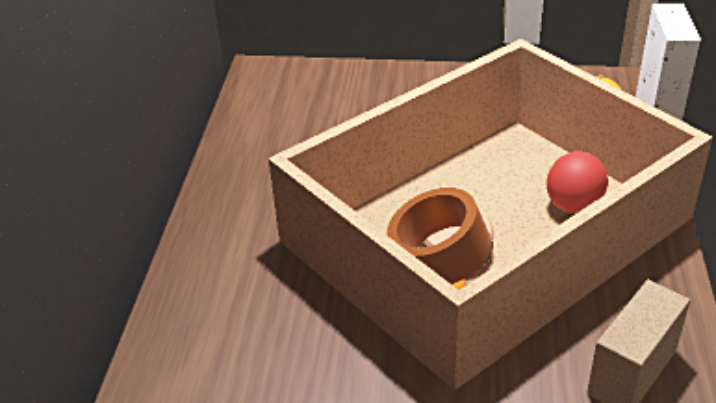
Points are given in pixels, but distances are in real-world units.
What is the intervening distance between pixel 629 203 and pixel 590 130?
0.212 m

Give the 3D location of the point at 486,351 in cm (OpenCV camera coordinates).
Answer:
(13.0, 15.0, 89.4)

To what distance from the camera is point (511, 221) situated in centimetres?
108.0

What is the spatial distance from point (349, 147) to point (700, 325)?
0.438 metres

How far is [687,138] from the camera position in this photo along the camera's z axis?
101.3 centimetres

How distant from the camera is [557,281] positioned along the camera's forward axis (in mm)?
920

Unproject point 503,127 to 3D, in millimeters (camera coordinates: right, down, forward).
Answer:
(202, -102, 1234)

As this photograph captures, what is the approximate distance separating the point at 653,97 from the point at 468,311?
0.465 m

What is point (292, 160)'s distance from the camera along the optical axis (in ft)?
3.300

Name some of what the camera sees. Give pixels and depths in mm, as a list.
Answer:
- box [668, 60]: 1083 mm

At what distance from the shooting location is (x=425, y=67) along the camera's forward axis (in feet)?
4.494

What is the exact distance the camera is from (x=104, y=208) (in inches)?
38.64

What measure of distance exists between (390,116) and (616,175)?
0.994 feet

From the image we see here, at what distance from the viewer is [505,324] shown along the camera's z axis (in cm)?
89.1

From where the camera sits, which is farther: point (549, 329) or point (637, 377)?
point (549, 329)

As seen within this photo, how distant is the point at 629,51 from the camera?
2.514 m
